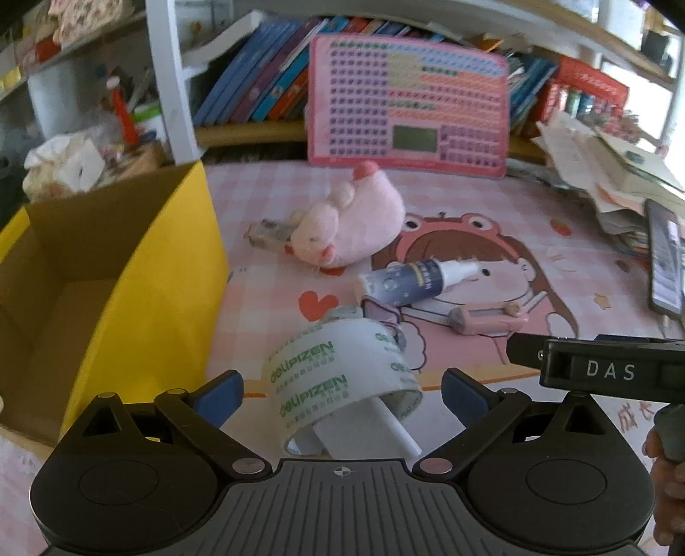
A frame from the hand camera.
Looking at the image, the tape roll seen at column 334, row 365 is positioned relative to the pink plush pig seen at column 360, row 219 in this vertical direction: down.
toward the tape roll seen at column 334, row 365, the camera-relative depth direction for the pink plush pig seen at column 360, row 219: closer
